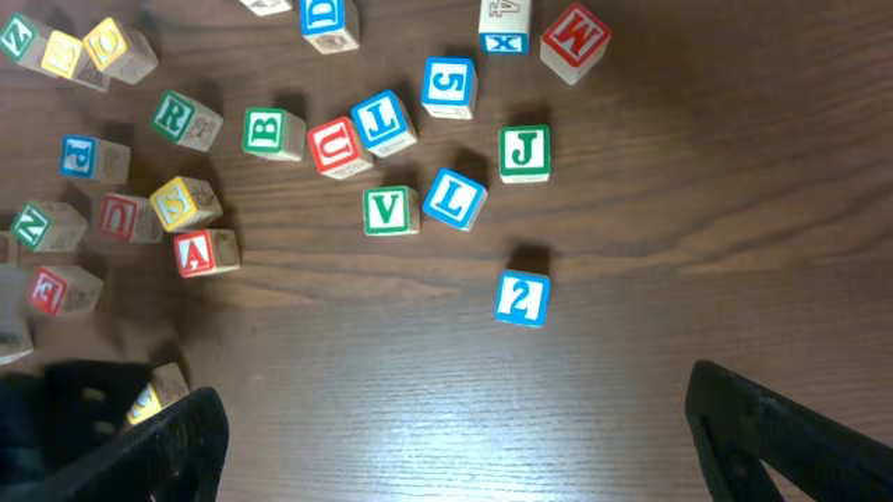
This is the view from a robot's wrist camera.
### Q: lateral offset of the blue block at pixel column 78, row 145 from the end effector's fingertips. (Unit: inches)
Left 11 inches

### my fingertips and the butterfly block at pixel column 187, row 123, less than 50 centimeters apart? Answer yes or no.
Yes

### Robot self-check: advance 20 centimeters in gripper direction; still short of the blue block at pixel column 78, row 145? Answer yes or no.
Yes

